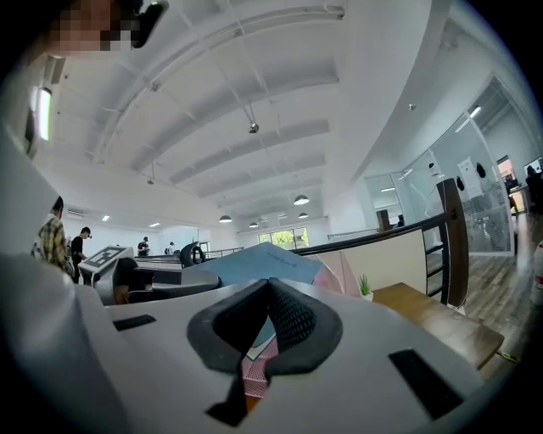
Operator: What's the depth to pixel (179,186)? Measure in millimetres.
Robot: Pixel (179,186) sits about 4291 millimetres away.
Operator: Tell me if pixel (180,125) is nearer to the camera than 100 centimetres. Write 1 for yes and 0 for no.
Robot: 0
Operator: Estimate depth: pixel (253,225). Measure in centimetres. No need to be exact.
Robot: Approximately 616 centimetres.
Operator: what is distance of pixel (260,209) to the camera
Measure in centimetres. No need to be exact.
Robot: 628 centimetres.
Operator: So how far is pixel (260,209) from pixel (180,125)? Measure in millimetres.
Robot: roughly 4745 millimetres
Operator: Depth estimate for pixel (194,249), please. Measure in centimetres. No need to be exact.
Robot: 76 centimetres, roughly.
